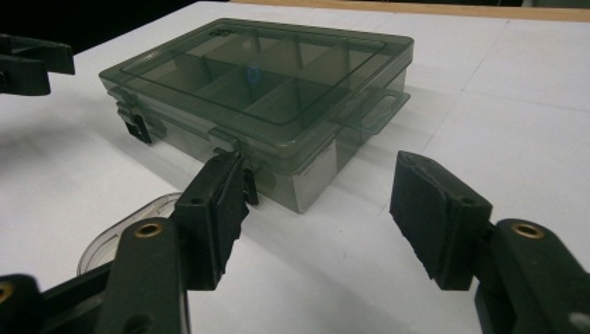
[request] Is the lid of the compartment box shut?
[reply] Yes, the lid of the box is shut.
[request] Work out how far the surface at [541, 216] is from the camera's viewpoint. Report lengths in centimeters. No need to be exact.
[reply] The range from the camera to the surface at [541, 216] is 14 centimeters.
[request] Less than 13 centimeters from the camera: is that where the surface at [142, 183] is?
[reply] no
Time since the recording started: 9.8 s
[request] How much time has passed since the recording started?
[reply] 9.8 seconds
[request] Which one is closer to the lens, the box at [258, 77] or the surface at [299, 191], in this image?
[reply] Between the surface at [299, 191] and the box at [258, 77], the nearer to the camera turns out to be the surface at [299, 191].
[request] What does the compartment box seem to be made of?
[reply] Translucent plastic
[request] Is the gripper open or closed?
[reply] Open
